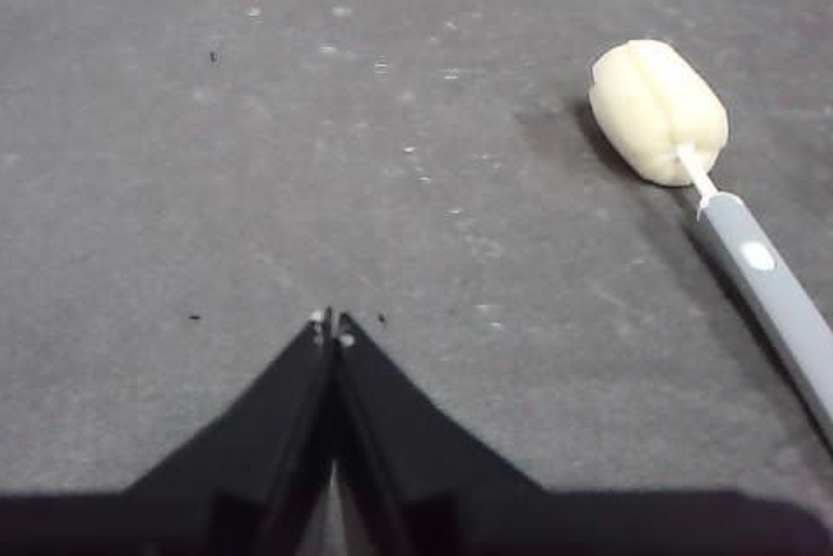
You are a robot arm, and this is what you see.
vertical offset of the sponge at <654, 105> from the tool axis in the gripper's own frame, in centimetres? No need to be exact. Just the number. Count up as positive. -3
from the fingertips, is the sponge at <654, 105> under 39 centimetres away Yes
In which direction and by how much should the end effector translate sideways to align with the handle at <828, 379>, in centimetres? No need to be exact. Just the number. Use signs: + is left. -17
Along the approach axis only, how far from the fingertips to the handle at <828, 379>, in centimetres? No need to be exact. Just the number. 12
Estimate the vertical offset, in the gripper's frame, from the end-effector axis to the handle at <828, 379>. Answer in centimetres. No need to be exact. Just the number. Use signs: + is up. -9
